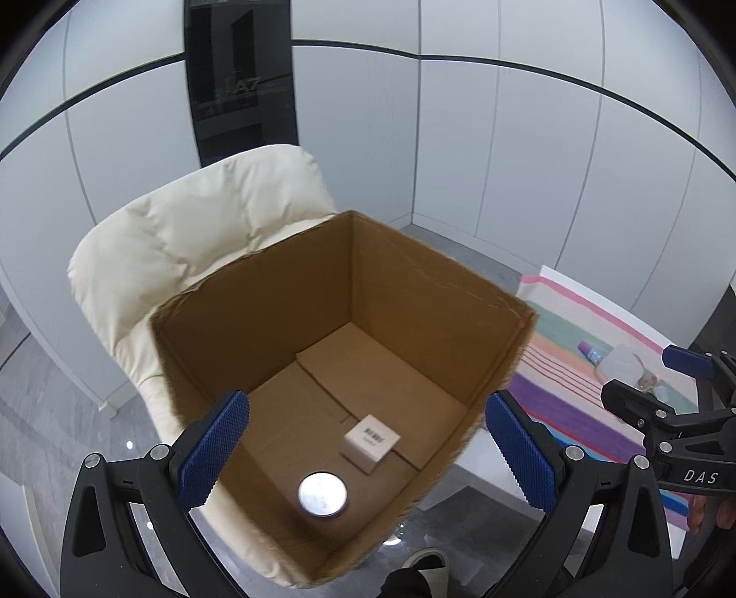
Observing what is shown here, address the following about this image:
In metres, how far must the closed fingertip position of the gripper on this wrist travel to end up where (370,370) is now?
0.32

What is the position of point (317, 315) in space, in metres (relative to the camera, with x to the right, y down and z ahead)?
(-0.076, 0.008, 0.433)

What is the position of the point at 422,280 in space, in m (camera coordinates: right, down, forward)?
(0.070, -0.037, 0.345)

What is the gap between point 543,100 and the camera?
0.75 meters

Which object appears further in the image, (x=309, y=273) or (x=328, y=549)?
(x=309, y=273)

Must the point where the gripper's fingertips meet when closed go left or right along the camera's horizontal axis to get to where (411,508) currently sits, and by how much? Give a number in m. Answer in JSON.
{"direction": "right", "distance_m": 0.026}

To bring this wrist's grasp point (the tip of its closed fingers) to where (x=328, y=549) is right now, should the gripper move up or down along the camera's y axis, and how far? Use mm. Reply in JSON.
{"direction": "down", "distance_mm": 245}

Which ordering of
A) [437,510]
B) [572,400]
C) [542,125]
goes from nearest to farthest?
[572,400]
[437,510]
[542,125]

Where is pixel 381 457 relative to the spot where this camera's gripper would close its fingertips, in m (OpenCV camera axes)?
(0.017, 0.134, 0.164)

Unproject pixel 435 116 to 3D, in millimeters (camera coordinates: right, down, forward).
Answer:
(353, -991, 1165)

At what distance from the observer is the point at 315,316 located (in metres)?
0.43

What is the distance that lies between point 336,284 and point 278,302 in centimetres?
10.5

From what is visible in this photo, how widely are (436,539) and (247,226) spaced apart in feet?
2.78

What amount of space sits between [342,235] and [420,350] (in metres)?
0.20

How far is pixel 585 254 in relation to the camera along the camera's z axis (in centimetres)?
99.4

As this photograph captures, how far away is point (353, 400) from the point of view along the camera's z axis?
39.9 cm

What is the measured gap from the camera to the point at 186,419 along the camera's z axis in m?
0.17

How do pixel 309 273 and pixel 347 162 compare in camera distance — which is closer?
pixel 309 273

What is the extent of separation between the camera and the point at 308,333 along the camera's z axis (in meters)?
0.44

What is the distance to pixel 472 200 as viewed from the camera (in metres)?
1.31

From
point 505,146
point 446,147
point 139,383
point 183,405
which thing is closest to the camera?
point 183,405

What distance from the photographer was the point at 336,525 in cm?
27.0

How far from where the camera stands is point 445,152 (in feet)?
4.11

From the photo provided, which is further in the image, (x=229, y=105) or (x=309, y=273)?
(x=229, y=105)

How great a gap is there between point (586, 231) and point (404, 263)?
1.14 m

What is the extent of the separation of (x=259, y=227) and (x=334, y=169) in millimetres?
732

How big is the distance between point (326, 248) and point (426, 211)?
1358 mm
